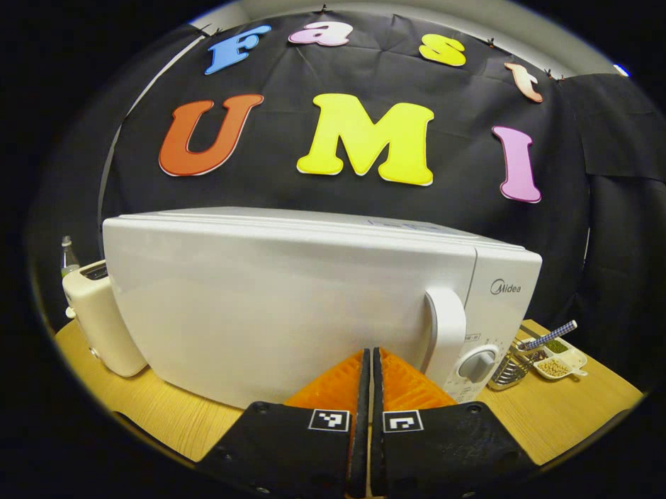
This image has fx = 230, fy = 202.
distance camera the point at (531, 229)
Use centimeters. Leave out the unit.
46.9
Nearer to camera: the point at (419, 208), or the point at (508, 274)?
point at (508, 274)
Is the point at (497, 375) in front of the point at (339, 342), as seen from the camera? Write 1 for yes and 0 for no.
0
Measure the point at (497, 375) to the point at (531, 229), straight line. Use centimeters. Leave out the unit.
51.7
